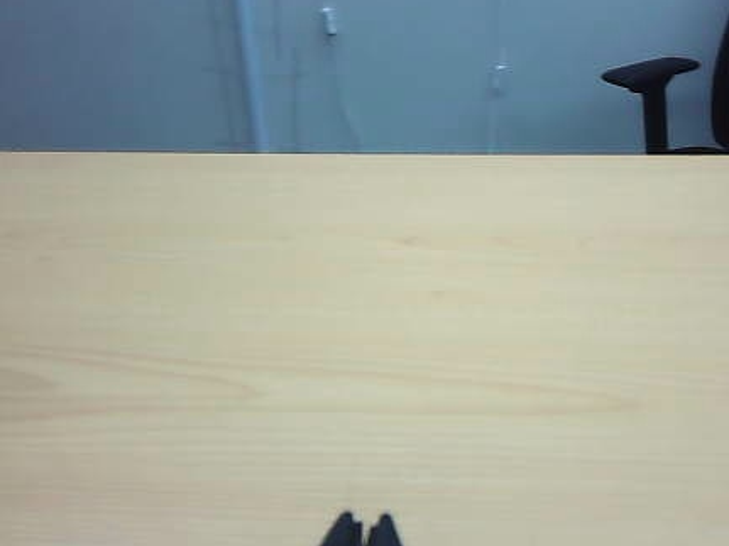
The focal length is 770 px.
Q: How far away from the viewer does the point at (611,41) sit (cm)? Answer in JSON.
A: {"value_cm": 169}
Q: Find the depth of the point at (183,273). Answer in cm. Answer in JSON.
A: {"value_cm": 53}
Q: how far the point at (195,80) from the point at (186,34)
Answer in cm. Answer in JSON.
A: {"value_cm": 11}
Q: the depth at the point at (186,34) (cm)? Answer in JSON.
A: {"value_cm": 187}
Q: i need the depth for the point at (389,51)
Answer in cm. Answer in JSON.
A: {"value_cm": 180}
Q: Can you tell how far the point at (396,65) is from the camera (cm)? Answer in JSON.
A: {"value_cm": 181}
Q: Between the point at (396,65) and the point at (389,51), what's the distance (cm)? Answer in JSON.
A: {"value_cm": 3}
